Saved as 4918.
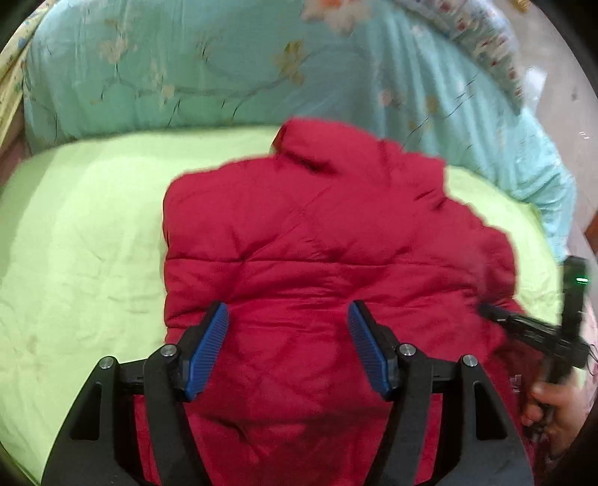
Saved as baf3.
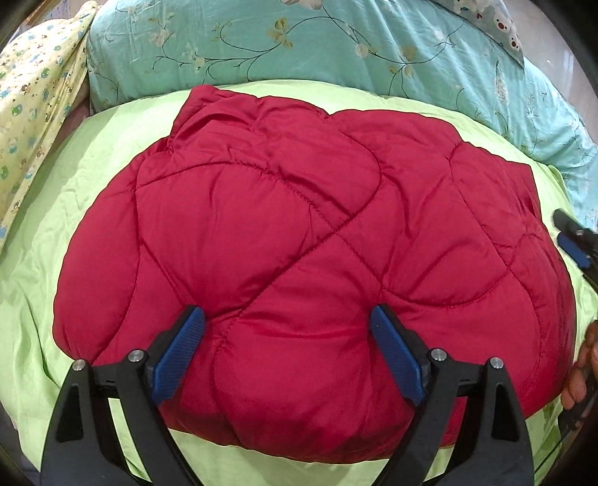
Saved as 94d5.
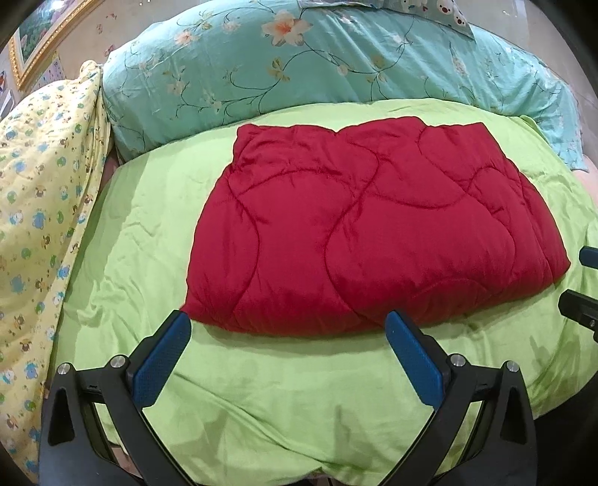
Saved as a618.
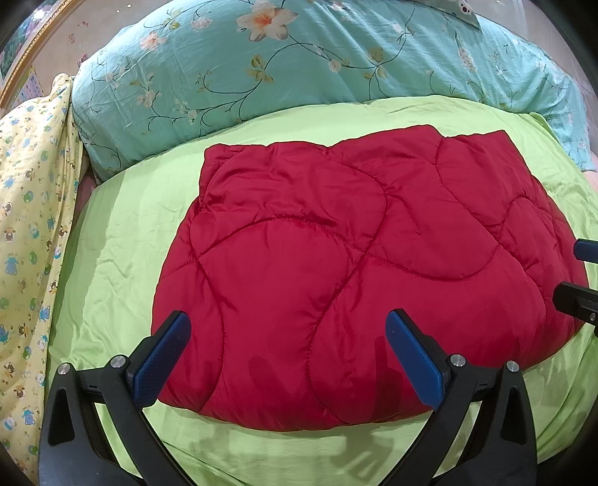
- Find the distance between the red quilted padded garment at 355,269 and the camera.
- 156 mm.
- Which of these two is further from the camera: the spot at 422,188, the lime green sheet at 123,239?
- The lime green sheet at 123,239.
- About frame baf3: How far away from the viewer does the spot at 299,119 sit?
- 172 mm.
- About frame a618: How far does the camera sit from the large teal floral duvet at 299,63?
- 366 mm.
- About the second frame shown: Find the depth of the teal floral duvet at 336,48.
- 318 mm.
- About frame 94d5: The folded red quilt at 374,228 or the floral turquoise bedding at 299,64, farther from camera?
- The floral turquoise bedding.
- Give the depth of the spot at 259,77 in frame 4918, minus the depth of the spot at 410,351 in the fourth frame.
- 175 mm.
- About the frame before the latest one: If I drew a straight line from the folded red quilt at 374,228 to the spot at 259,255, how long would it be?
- 102 mm.
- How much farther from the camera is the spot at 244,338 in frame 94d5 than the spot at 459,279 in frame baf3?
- 138 mm.
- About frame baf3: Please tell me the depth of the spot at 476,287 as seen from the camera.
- 94 mm.
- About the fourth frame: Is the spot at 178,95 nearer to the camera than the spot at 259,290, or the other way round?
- The spot at 259,290.
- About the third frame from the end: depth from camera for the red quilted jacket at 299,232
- 116 mm.
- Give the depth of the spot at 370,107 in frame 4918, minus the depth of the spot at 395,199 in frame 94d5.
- 98 mm.
